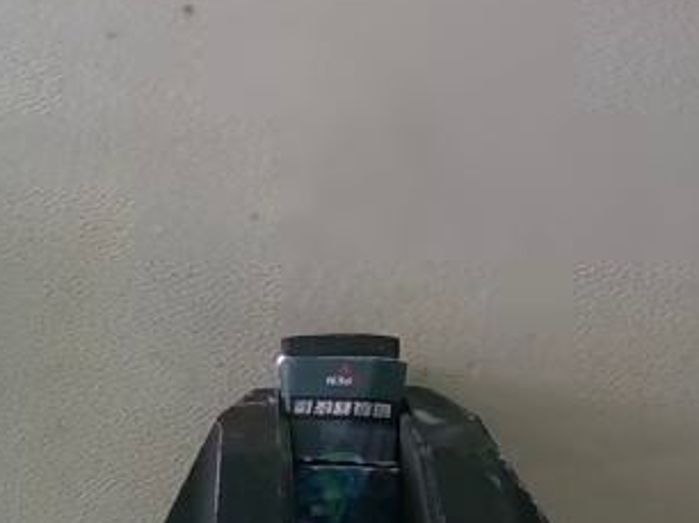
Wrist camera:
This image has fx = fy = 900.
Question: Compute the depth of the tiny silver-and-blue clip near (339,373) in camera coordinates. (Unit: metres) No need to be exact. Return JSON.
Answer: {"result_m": 0.11}

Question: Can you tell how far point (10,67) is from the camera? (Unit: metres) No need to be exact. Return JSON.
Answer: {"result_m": 0.14}

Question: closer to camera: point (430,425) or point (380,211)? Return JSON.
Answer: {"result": "point (430,425)"}

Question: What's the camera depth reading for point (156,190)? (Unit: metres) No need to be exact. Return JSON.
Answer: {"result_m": 0.13}

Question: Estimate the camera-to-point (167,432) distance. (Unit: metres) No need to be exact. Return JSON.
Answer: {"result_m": 0.12}

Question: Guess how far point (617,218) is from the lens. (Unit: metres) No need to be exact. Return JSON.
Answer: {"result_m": 0.13}

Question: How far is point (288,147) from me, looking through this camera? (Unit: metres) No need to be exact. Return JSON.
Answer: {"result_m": 0.14}

